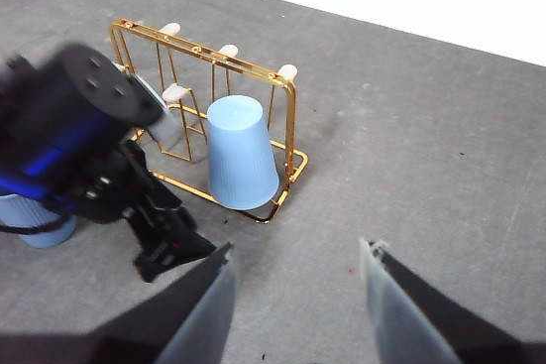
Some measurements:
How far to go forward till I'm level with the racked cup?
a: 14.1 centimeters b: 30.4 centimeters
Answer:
b
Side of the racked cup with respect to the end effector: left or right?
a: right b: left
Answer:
b
